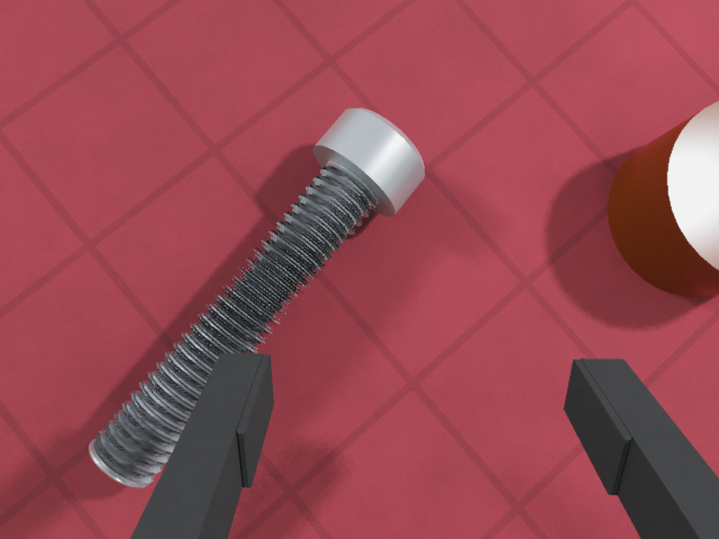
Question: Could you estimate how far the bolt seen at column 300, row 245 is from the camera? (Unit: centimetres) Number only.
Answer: 14.6

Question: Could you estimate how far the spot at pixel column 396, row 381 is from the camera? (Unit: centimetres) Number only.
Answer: 16.4

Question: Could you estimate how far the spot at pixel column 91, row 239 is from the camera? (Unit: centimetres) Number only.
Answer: 16.5

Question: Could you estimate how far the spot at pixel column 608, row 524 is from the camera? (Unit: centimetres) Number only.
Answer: 16.2

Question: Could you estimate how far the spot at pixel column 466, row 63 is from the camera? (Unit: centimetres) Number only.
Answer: 18.0

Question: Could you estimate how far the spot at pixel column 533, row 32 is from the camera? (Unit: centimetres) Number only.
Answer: 18.3

